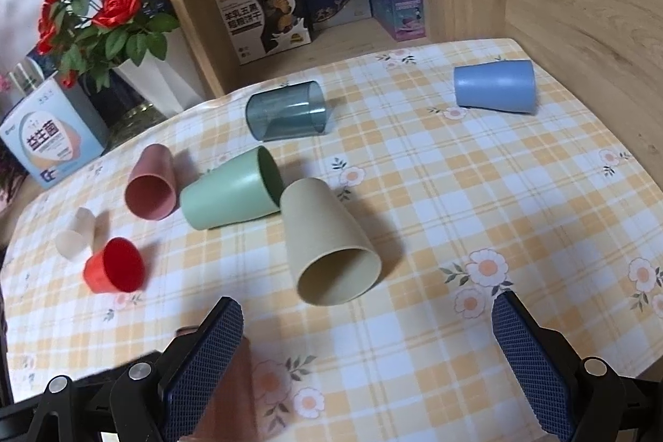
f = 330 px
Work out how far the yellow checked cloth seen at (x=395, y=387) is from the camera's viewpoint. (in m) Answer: 0.234 metres
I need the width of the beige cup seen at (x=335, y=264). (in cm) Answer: 6.2 centimetres
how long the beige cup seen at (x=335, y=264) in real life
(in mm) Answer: 118 millimetres
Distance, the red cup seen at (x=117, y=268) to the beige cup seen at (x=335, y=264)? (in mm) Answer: 255 millimetres
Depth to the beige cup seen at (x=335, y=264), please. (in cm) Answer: 29.6 centimetres
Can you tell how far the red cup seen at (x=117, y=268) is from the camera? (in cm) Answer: 29.8 centimetres
